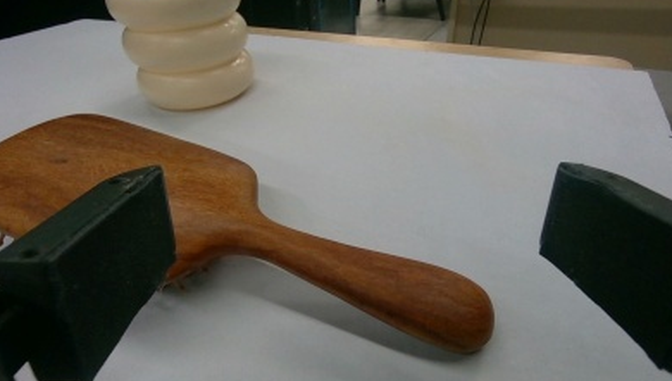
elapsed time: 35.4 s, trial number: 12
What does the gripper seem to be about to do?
Pick up the wooden hairbrush
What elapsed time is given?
35.4 s
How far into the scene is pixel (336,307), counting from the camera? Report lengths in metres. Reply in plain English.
I'd estimate 0.156 m.
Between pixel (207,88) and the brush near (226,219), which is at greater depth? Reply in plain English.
pixel (207,88)
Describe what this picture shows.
A wooden paddle hairbrush lies on a white table between two dark gripper fingers, with a cream-coloured object made of stacked rounded rings behind it.
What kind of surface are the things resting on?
A white tabletop
